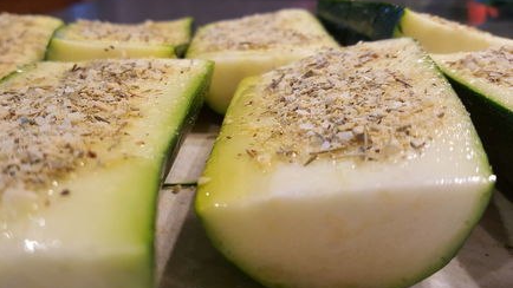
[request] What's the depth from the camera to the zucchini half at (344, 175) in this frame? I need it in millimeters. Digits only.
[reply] 153
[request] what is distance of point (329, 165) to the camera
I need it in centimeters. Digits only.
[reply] 15.6
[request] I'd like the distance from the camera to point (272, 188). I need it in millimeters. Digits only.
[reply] 153
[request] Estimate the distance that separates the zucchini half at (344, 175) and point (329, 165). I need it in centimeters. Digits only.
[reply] 0.4
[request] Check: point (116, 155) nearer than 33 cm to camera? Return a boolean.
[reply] true
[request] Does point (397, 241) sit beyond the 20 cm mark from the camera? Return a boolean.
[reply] false
